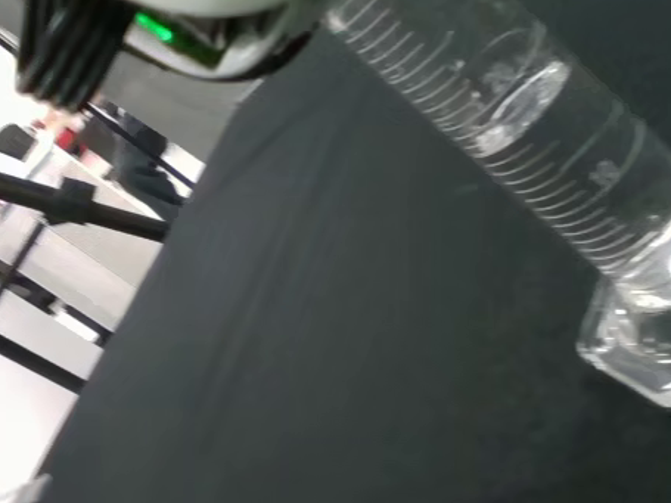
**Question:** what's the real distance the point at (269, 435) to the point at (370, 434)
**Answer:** 7.0 cm

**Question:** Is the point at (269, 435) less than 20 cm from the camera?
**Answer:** no

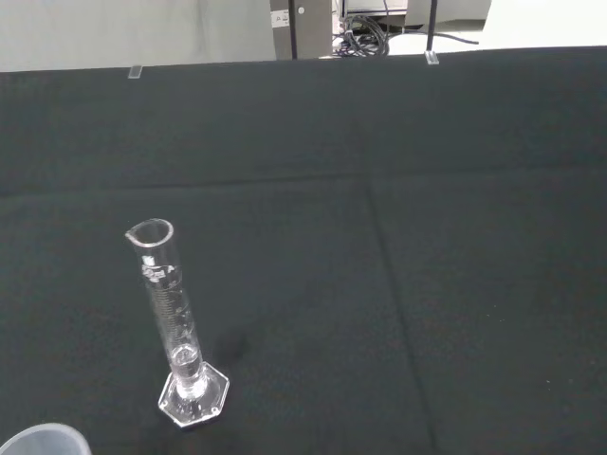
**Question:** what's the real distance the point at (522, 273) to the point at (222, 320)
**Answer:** 32.0 cm

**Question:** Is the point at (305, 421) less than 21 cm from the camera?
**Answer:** no

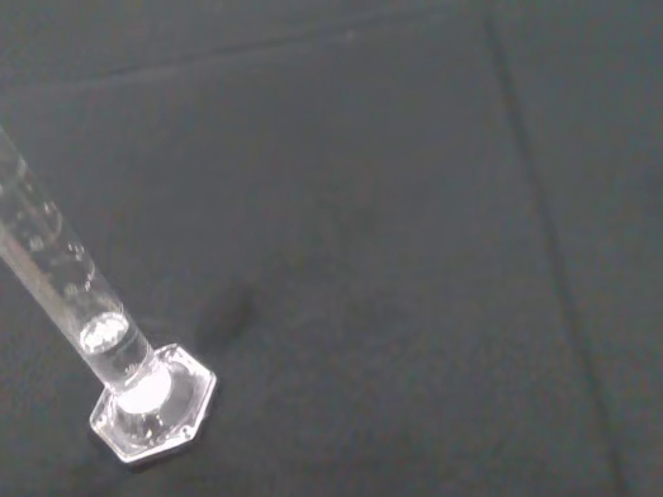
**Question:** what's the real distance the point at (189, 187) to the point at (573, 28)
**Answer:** 27.3 cm

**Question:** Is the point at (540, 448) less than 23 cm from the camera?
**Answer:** no

